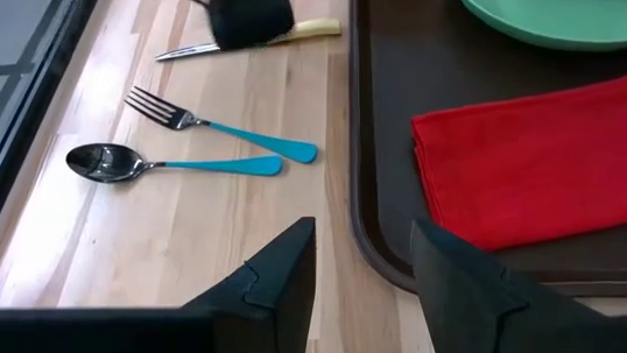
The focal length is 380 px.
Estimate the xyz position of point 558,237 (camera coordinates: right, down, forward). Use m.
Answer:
(0.175, 0.043, 0.259)

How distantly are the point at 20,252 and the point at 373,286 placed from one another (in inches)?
12.28

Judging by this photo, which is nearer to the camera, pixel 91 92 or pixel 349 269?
pixel 349 269

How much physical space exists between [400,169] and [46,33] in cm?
229.5

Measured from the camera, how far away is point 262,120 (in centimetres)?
36.7

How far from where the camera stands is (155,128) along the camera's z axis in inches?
15.24

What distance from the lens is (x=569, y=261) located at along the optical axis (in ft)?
0.835

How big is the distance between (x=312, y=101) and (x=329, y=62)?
52 millimetres

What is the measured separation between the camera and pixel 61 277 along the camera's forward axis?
32.7cm

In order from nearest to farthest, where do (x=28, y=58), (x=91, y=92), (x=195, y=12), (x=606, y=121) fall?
(x=606, y=121)
(x=91, y=92)
(x=195, y=12)
(x=28, y=58)

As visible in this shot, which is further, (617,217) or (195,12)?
(195,12)

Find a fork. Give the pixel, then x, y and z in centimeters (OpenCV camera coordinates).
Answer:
(216, 128), at (-9.4, -4.6, 37.2)

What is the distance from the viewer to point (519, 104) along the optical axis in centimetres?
30.7

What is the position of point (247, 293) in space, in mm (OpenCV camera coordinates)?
(-11, 20, 65)

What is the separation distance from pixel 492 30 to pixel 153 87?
359 millimetres

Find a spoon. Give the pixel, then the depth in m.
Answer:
(157, 164), 0.362 m

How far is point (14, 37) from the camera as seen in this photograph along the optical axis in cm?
199.1

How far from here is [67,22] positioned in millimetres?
487

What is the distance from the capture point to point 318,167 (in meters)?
0.331
